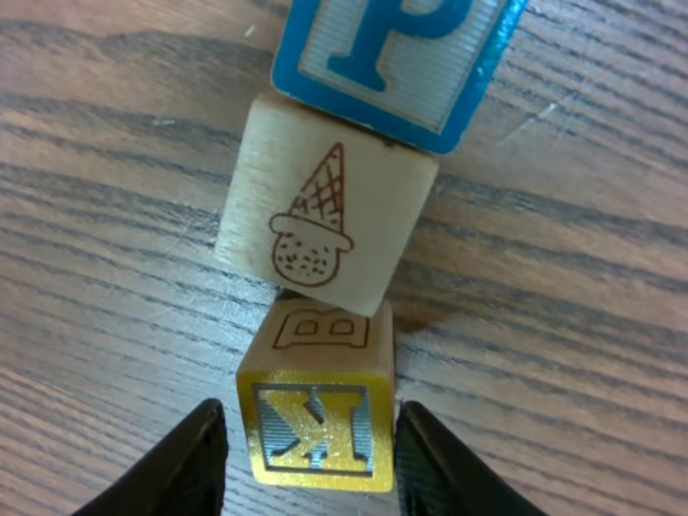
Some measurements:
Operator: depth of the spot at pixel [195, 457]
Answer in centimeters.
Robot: 7.1 centimeters
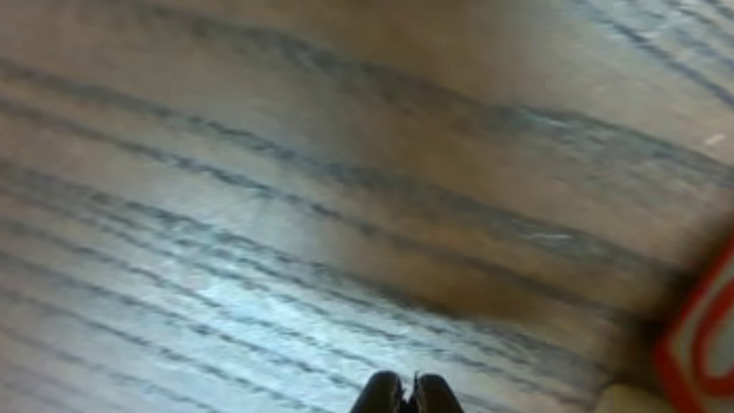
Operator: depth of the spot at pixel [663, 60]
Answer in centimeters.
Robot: 9.7 centimeters
